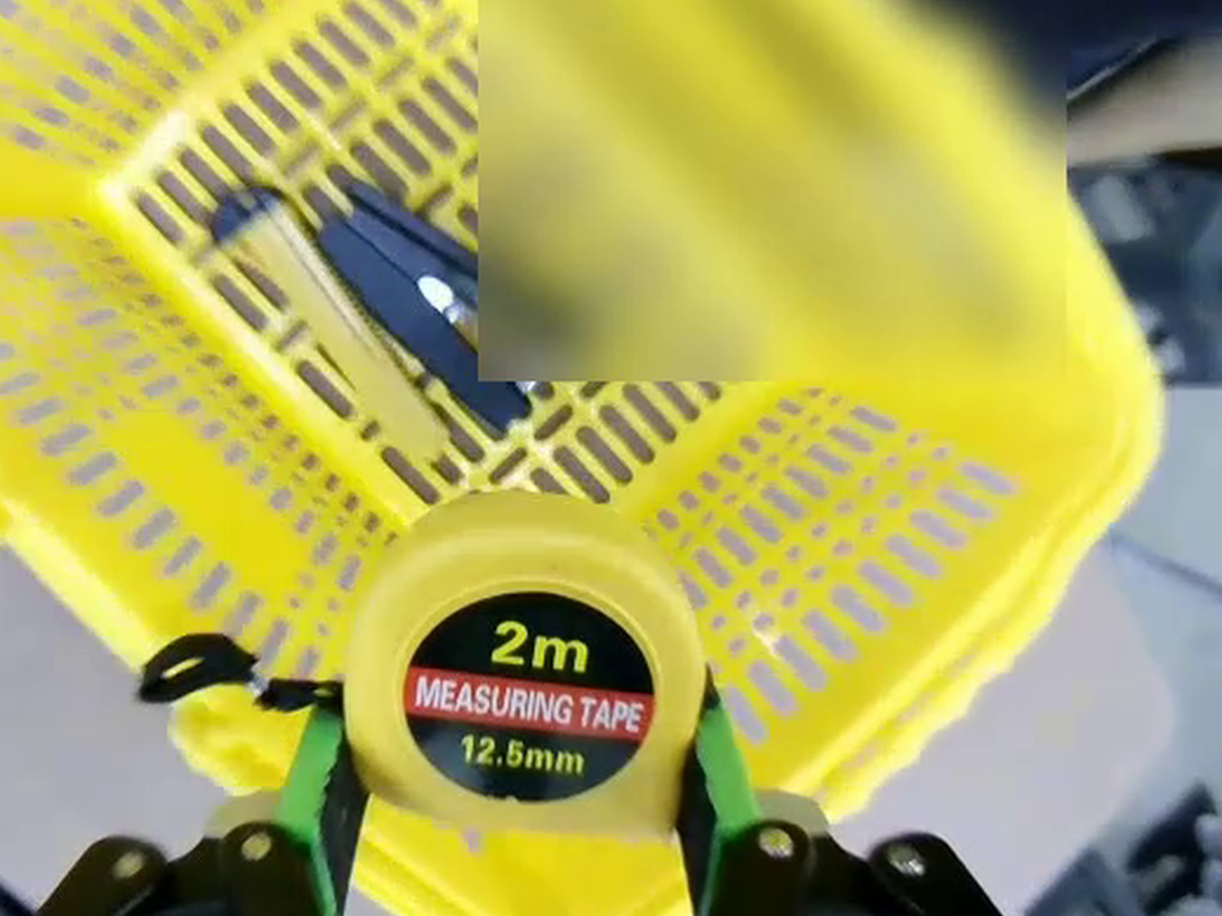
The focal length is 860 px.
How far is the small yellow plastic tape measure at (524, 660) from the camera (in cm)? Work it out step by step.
Actual size ≈ 5.2 cm
Endpoints: (350, 654), (705, 667)
Size in the image = √((705 − 350)² + (667 − 654)²) = 355 px
Distance = focal length × actual size ÷ size in the image = 860 × 5.2 ÷ 355 = 12.6 cm
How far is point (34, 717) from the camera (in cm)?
39.2
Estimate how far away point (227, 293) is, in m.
0.35
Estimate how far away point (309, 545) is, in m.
0.29
